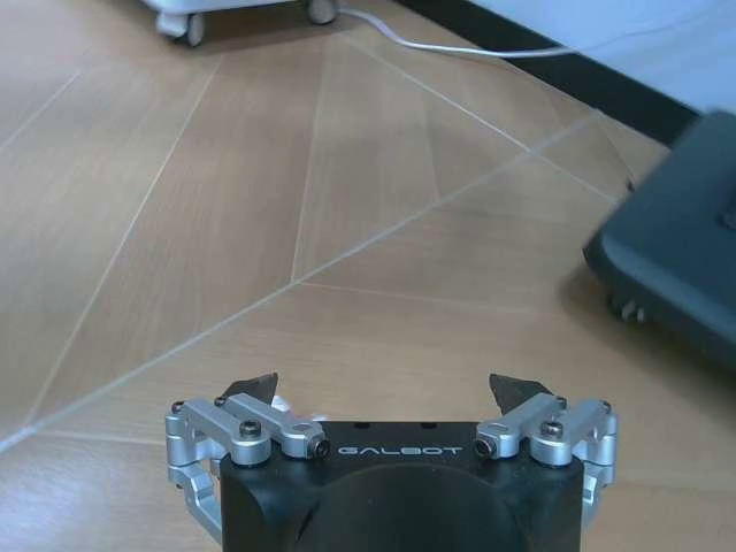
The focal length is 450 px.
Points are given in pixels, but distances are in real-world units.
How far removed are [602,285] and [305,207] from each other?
303 mm

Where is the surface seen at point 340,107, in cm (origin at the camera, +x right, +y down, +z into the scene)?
(-2.8, -22.2, 58.1)

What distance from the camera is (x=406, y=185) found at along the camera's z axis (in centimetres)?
49.5

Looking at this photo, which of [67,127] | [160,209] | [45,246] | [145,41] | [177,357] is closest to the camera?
[177,357]

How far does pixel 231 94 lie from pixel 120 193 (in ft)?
0.715

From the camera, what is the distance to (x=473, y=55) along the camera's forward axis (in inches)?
30.69

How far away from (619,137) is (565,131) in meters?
0.092

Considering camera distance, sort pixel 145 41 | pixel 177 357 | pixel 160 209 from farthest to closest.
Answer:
pixel 145 41, pixel 160 209, pixel 177 357

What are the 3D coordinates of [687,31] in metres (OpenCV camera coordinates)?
(0.442, -0.337, 0.609)

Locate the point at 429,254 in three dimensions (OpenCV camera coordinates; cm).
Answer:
(6.4, -2.3, 42.9)

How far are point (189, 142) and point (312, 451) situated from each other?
0.437m

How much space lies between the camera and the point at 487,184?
52.5 centimetres

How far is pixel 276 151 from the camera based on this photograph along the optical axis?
0.493 meters

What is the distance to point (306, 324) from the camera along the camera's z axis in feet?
1.151

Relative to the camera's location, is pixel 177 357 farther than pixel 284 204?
No

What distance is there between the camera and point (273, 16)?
0.734 m

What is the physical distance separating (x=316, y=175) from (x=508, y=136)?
11.59 inches

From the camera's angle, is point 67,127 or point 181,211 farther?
point 67,127

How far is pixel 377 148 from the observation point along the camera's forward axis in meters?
0.532

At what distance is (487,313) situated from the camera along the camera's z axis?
1.287 feet

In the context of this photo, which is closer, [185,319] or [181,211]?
[185,319]

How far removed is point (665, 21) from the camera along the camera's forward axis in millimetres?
620

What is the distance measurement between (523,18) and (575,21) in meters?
0.088
